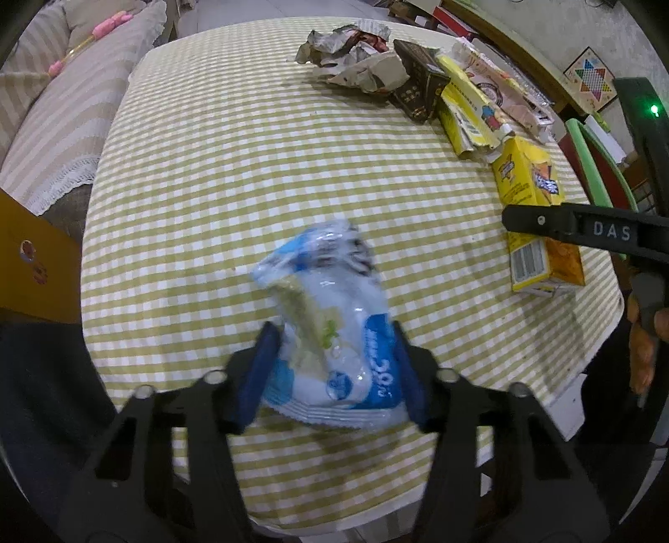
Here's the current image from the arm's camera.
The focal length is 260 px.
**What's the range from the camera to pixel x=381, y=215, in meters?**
about 0.154 m

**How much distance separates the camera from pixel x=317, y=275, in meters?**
about 0.101 m

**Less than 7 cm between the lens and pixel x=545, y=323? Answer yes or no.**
no

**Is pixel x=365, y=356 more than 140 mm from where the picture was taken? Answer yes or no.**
no

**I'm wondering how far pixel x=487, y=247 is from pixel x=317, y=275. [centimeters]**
about 12.9 cm

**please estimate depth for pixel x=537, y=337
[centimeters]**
about 14.4 cm

